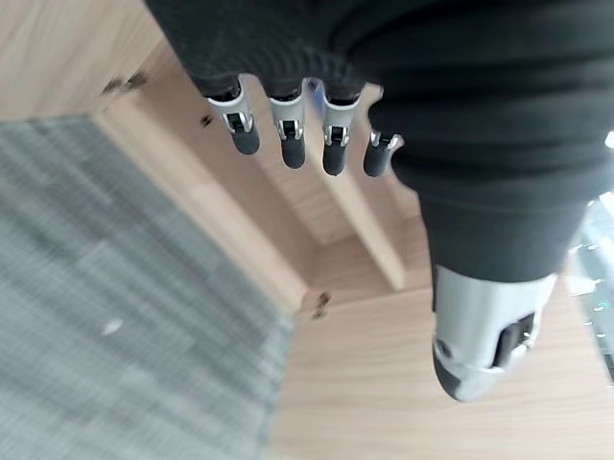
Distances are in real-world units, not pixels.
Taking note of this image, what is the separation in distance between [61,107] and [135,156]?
0.617ft

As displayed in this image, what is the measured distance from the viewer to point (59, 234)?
59.5 centimetres

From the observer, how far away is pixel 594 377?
531mm

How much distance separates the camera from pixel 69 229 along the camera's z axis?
611 mm

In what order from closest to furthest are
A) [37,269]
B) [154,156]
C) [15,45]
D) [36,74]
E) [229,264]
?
[15,45], [36,74], [37,269], [154,156], [229,264]

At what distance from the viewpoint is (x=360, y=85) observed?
11.7 cm

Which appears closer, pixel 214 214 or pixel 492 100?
pixel 492 100

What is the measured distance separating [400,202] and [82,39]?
2.805 feet

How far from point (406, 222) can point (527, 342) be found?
98.1cm

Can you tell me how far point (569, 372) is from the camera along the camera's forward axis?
0.555 m

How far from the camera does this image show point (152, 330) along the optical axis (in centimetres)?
68.2

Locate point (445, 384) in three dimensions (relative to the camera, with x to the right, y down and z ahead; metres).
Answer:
(0.039, 0.041, 0.088)

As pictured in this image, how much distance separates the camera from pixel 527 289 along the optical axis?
0.066 metres

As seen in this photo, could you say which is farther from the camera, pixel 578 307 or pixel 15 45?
pixel 578 307

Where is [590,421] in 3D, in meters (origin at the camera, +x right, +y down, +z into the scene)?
(0.470, 0.300, 0.500)

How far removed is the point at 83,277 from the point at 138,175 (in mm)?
287

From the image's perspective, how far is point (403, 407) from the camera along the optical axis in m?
0.678

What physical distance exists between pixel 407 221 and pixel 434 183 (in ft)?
3.325

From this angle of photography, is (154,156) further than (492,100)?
Yes

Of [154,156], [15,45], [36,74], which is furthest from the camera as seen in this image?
[154,156]

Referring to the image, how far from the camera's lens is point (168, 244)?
0.773 m

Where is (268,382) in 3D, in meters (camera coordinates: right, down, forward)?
(-0.138, 0.419, 0.911)

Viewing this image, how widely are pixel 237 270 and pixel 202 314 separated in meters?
0.183
